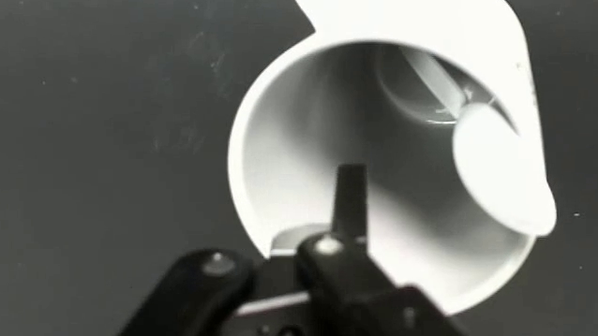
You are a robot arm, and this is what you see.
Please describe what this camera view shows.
A black gripper reaches in from the bottom edge toward a white, round-mouthed container on a dark surface. Inside the container's opening, on the right, is a pale object with a rounded end that extends past the rim.

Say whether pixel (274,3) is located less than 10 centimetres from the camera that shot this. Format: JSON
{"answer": false}

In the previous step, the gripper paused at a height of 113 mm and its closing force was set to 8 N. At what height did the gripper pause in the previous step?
The gripper paused at a height of 113 mm.

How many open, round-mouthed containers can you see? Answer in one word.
One

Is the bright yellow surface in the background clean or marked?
The surface is dark, not yellow.

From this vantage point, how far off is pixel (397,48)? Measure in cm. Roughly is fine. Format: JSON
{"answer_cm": 29}

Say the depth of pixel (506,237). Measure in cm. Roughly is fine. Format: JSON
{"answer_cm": 19}

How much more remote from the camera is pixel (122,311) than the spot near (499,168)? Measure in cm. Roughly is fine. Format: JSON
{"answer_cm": 25}

